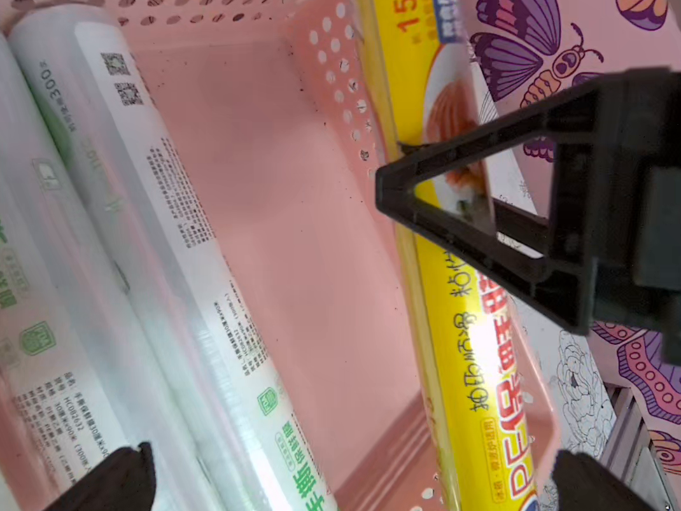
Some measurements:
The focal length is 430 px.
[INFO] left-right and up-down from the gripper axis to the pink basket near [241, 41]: Left 7.7 cm, up 6.4 cm
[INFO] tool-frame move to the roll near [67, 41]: Left 12.2 cm, up 7.4 cm, forward 13.4 cm
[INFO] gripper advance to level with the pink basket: 25.4 cm
